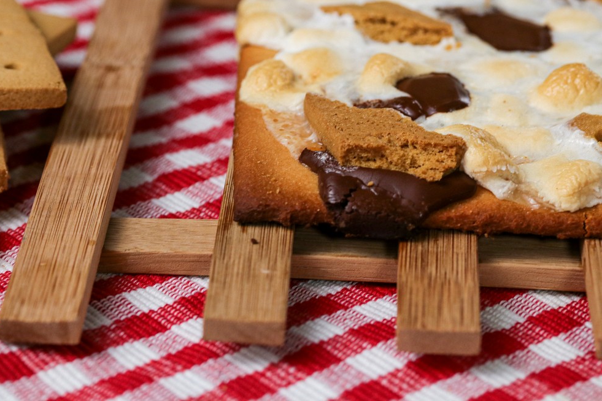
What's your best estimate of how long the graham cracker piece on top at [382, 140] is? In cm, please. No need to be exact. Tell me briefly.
around 4 cm
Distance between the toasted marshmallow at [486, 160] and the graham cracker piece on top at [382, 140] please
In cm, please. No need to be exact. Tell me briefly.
About 3 cm, straight-line.
